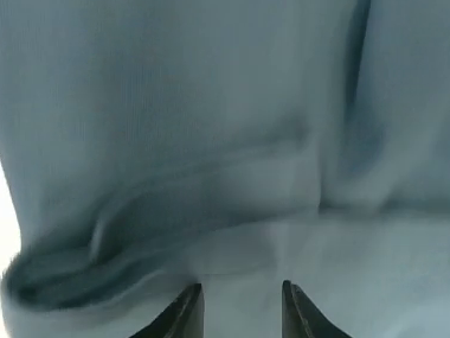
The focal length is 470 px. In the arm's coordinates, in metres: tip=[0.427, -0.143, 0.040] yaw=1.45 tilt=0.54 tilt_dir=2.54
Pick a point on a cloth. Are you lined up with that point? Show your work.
Cloth: at (338, 123)
Spot straight below the gripper: (232, 280)
Gap right in the image: about 0.036 m
Gap up in the image: about 0.051 m
Image right, in the arm's axes = (cos(yaw), sin(yaw)) = (cos(1.45), sin(1.45)) = (0.121, 0.993)
Image up, in the arm's axes = (-sin(yaw), cos(yaw)) = (-0.993, 0.121)
Move = gap right * image right + gap up * image up = 0.036 * (0.121, 0.993) + 0.051 * (-0.993, 0.121) = (-0.046, 0.042) m
New position = tip + move = (0.427, -0.143) + (-0.046, 0.042) = (0.381, -0.101) m
Distance to move = sqrt((-0.046)^2 + 0.042^2) = 0.062 m
Lined up (within 0.02 m)? 0.062 >= 0.02, so no
